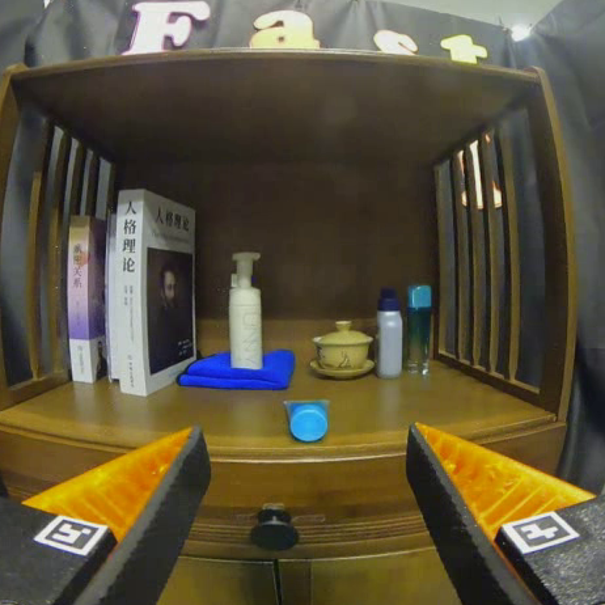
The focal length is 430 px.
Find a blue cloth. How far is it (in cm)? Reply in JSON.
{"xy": [208, 372], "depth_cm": 59.8}
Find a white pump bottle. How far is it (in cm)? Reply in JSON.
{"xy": [244, 296], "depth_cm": 66.3}
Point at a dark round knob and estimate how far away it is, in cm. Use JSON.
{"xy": [273, 532], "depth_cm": 32.1}
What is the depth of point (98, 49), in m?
1.14
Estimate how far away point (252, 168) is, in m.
0.79
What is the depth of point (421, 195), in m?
0.81
